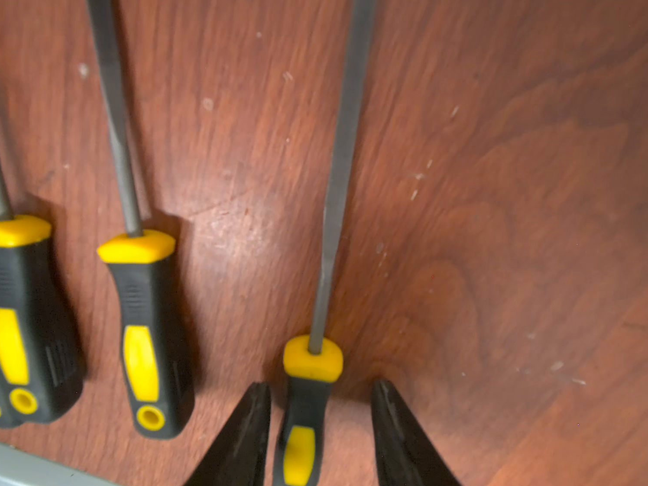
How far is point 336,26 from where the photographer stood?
64mm

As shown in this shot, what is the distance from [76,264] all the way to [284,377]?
0.233 ft

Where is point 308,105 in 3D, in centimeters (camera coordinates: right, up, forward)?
(-0.4, 3.1, 7.0)

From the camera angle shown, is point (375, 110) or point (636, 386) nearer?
point (375, 110)

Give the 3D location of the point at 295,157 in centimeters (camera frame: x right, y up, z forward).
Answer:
(-0.7, 2.0, 7.4)

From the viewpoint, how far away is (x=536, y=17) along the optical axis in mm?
62

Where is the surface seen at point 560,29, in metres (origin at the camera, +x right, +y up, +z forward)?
(0.052, 0.044, 0.063)

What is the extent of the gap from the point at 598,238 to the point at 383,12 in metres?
0.077

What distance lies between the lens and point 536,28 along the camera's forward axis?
0.063 metres

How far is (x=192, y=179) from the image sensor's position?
0.077 m

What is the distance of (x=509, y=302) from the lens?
8.4 cm

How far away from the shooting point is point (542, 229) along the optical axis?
0.077 m

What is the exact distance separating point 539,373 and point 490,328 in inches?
0.91

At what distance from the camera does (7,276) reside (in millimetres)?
80

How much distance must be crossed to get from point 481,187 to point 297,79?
0.052m

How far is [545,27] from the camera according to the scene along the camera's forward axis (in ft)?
0.205

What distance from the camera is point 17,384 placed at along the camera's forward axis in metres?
0.087

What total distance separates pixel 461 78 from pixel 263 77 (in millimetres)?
47

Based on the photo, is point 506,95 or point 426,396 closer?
point 506,95

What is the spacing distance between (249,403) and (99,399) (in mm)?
63

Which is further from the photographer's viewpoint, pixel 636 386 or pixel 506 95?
pixel 636 386
